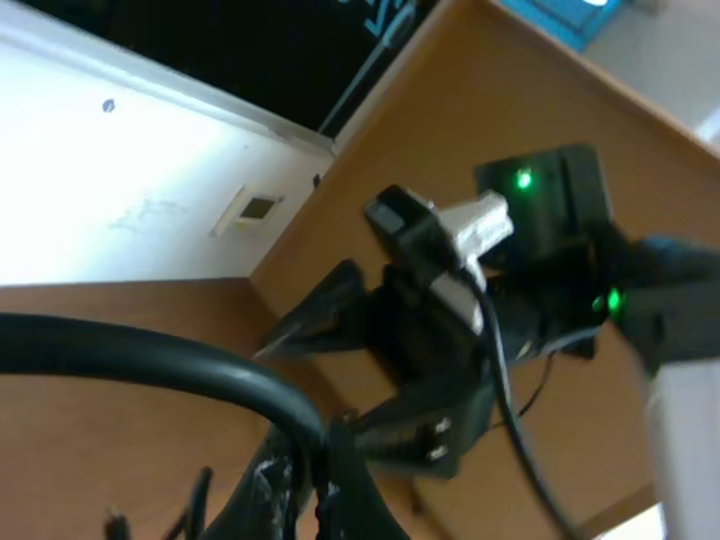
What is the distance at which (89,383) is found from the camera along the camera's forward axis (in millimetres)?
669

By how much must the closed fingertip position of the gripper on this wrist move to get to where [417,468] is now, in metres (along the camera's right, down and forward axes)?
(0.038, 0.068, 0.157)

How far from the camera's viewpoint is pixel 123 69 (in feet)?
1.962

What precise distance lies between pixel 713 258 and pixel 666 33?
74.07 inches

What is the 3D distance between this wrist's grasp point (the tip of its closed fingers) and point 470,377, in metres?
0.156

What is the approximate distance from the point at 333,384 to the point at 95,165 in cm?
68.8

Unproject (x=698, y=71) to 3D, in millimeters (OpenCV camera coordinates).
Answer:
(1123, -663, 1716)

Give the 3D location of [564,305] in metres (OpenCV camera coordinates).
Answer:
(0.121, 0.021, 0.300)

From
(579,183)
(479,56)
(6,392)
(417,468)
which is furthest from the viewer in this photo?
(479,56)

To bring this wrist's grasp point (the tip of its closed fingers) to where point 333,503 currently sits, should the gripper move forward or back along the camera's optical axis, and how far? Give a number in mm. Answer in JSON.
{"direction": "back", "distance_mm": 32}

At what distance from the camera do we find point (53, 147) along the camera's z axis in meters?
0.589

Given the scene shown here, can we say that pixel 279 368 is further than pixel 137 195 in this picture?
Yes

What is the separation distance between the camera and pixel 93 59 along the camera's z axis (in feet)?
1.837

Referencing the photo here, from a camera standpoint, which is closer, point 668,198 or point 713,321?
point 713,321

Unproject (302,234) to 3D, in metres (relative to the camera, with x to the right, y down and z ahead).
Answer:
(-0.139, -0.083, 1.148)

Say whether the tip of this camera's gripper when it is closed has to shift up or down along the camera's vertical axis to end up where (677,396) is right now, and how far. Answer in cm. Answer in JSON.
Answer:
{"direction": "down", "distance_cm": 3.7}

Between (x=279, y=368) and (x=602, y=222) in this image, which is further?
(x=279, y=368)

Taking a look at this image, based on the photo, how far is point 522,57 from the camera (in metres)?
0.901

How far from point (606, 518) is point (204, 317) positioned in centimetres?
81.1

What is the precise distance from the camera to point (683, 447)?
0.961ft

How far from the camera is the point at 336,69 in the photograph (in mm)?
943

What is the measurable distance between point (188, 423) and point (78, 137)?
0.447 meters

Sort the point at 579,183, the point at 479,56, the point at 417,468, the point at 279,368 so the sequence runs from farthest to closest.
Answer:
the point at 279,368
the point at 479,56
the point at 579,183
the point at 417,468

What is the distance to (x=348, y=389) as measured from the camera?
1100mm

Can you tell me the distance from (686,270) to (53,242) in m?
0.766

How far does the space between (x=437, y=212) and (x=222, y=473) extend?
0.637 metres

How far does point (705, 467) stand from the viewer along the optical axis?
0.959 feet
